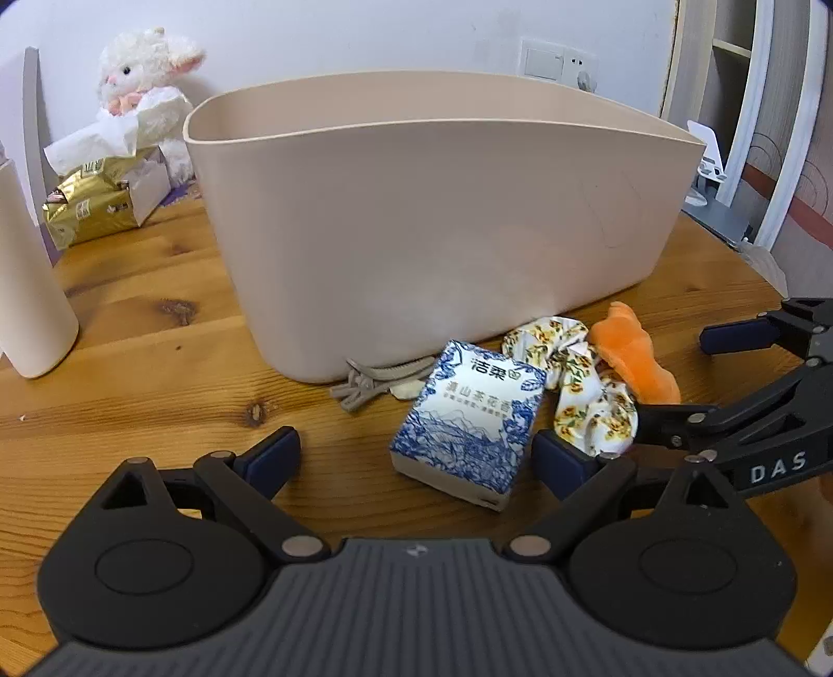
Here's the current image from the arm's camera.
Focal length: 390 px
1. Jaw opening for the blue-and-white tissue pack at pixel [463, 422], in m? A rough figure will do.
0.05 m or so.
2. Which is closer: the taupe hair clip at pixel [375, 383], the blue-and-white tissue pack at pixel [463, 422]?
The blue-and-white tissue pack is closest.
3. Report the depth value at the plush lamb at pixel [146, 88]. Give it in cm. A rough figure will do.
I'd estimate 30 cm.
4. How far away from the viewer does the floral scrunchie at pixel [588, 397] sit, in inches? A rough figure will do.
Around 6 in.
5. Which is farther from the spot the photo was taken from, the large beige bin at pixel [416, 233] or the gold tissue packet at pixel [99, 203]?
Looks like the gold tissue packet.
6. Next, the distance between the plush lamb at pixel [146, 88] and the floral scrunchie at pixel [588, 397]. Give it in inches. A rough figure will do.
Around 21 in.
